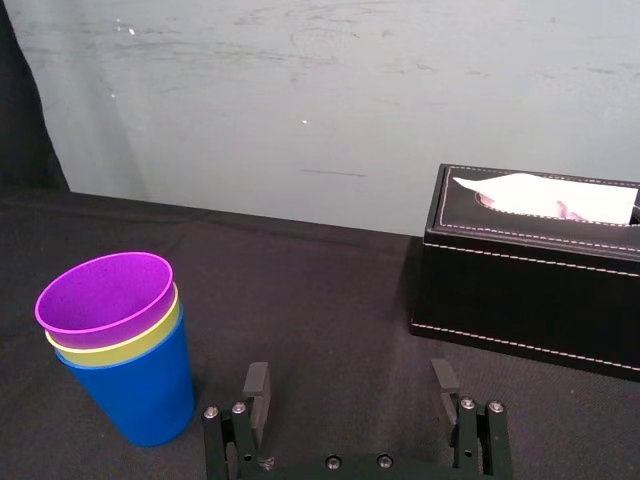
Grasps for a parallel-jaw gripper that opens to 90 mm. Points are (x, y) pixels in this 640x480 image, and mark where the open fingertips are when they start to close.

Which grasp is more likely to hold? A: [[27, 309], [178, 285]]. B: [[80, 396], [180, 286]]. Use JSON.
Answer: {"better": "B", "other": "slips"}

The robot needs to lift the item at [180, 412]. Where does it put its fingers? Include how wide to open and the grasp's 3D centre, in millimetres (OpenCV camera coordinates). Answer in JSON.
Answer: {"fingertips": [[33, 368], [199, 299]], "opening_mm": 85, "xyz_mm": [-107, 45, 210]}

